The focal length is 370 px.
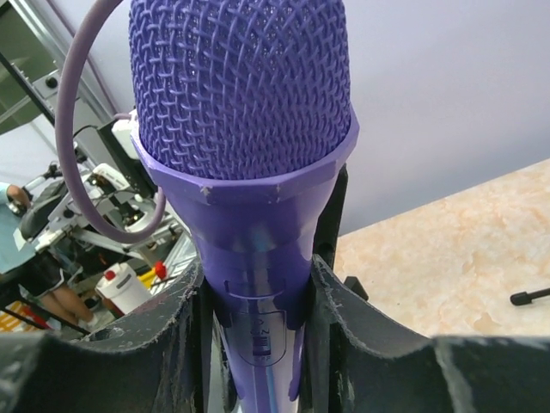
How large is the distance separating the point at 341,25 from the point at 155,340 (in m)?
0.071

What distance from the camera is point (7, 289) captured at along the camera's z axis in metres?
2.571

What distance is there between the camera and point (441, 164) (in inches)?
30.33

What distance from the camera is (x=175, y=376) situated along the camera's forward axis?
6.8 centimetres

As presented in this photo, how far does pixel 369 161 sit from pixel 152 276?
0.819 m

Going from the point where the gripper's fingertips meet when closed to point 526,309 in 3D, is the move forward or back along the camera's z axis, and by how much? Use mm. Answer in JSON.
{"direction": "forward", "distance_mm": 319}

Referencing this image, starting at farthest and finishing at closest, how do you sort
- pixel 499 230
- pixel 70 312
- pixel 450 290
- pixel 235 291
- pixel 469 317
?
pixel 70 312 → pixel 499 230 → pixel 450 290 → pixel 469 317 → pixel 235 291

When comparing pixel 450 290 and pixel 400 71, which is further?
pixel 400 71

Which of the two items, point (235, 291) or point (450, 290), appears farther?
point (450, 290)

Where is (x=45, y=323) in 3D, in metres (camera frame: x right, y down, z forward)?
(-1.705, 0.864, 2.718)

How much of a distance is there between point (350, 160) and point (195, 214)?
736 millimetres

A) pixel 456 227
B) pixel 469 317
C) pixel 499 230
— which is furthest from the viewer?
pixel 456 227

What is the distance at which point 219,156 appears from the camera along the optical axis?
0.254 ft

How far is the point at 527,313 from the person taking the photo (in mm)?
462

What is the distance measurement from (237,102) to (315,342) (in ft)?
0.225

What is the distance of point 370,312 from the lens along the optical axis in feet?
0.288

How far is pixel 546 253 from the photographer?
1.703 ft

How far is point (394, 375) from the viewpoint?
47 mm

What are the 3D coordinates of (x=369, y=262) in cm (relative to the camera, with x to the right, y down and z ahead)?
(17.9, 10.7, 70.7)

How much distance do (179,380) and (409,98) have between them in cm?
74.0

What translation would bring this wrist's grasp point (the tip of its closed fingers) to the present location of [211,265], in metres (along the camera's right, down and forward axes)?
(-0.013, -0.005, -0.043)

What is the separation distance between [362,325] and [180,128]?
56 mm

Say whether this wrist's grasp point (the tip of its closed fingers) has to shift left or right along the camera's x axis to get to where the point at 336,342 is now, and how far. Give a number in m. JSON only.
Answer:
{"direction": "right", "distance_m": 0.017}

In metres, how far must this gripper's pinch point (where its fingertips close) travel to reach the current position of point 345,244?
0.666

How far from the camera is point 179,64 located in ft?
0.236

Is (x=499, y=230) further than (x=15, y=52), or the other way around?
(x=15, y=52)

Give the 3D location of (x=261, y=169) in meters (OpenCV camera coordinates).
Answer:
(-0.003, -0.008, 0.079)
